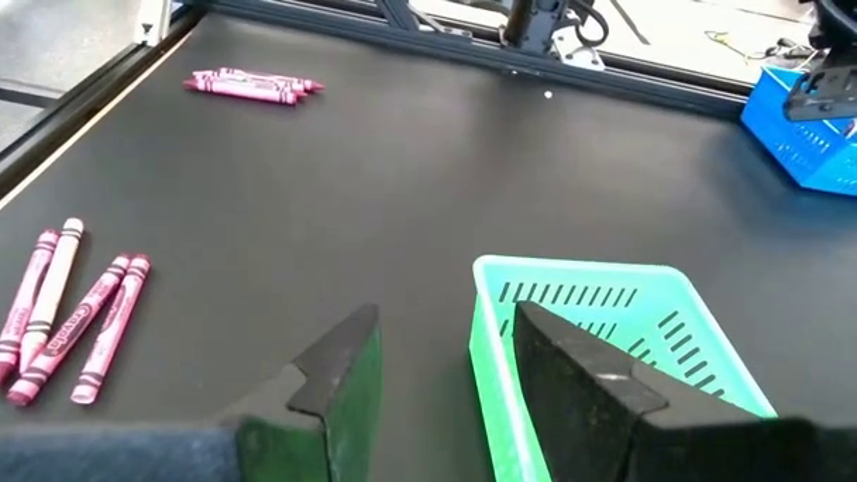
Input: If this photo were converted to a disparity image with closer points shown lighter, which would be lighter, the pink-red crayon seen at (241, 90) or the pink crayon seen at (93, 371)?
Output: the pink crayon
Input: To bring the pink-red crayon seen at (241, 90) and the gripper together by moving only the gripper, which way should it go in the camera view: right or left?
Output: left
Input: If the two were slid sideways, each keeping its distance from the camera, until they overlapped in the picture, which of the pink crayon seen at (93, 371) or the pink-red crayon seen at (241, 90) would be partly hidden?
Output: the pink-red crayon
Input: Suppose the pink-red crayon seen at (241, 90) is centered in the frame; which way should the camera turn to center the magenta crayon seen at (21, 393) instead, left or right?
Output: left
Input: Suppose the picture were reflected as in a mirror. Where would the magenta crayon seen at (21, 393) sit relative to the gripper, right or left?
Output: right
